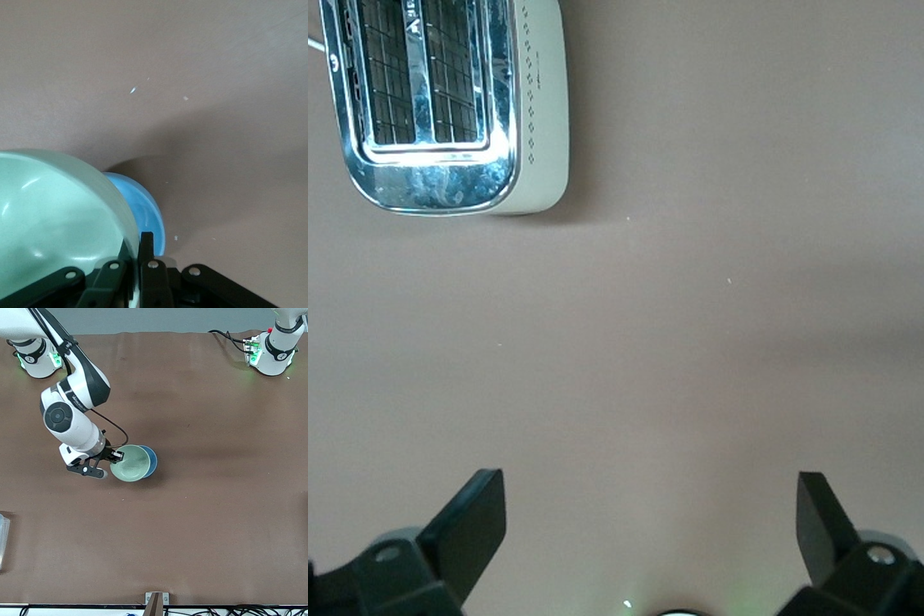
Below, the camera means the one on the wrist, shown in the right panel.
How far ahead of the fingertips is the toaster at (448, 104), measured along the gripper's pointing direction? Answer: The toaster at (448, 104) is 29.4 centimetres ahead.
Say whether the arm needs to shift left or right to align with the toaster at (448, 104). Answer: Left, as far as I can tell.
